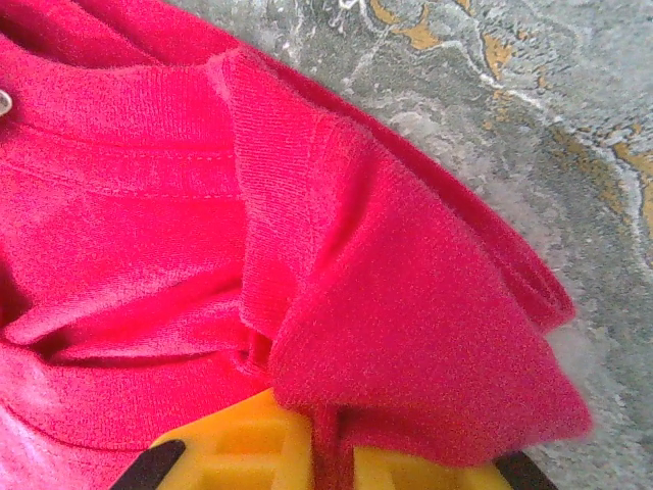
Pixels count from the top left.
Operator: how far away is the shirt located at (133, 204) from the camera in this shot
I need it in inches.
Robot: Close to 3.7 inches.
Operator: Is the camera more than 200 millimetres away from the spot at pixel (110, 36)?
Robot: no
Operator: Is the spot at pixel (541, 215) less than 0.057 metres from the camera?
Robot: no
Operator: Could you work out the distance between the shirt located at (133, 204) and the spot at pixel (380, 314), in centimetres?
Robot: I get 6.6 centimetres.
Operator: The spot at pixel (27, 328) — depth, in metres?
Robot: I'd say 0.111 metres.
